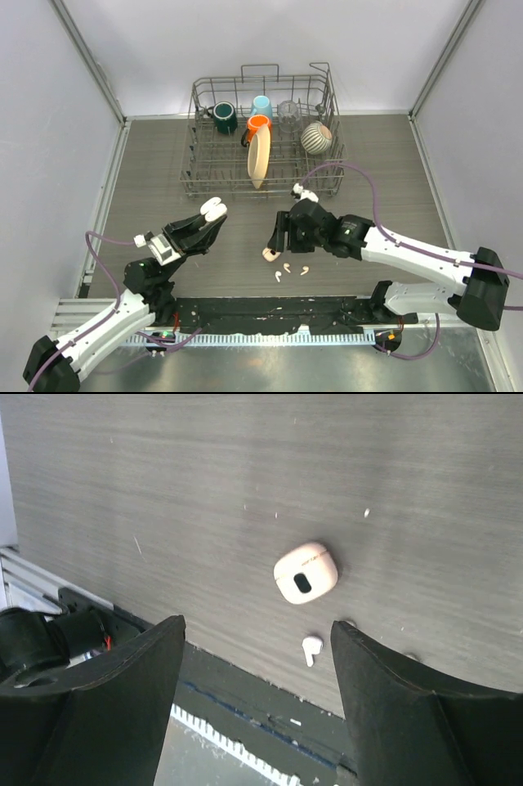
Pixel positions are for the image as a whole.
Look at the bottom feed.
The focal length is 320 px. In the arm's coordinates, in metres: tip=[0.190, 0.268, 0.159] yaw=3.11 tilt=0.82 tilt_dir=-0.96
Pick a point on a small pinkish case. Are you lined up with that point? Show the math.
Small pinkish case: pixel (306, 573)
Going straight down, the gripper lands at: (351, 577)
Offset right in the image ≈ -0.029 m
Offset up in the image ≈ 0.004 m
Image right, in the arm's axes = (cos(yaw), sin(yaw)) = (cos(3.11), sin(3.11)) = (-1.000, 0.032)
Image up, in the arm's axes = (-sin(yaw), cos(yaw)) = (-0.032, -1.000)
Move = offset right · image right + offset up · image up = -0.029 · (-1.000, 0.032) + 0.004 · (-0.032, -1.000) = (0.029, -0.005) m
Target = tip + move = (0.190, 0.268) + (0.029, -0.005) = (0.219, 0.263) m
Length of the move = √(0.029² + (-0.005)²) = 0.029 m
Lined up (within 0.02 m)? 0.029 ≥ 0.02, so no
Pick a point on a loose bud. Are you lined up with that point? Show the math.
Loose bud: pixel (310, 649)
Going straight down, the gripper lands at: (351, 577)
Offset right in the image ≈ -0.029 m
Offset up in the image ≈ -0.069 m
Image right, in the arm's axes = (cos(yaw), sin(yaw)) = (cos(3.11), sin(3.11)) = (-1.000, 0.032)
Image up, in the arm's axes = (-sin(yaw), cos(yaw)) = (-0.032, -1.000)
Move = offset right · image right + offset up · image up = -0.029 · (-1.000, 0.032) + (-0.069) · (-0.032, -1.000) = (0.031, 0.068) m
Target = tip + move = (0.190, 0.268) + (0.031, 0.068) = (0.221, 0.336) m
Length of the move = √(0.031² + 0.068²) = 0.075 m
Lined up (within 0.02 m)? 0.075 ≥ 0.02, so no
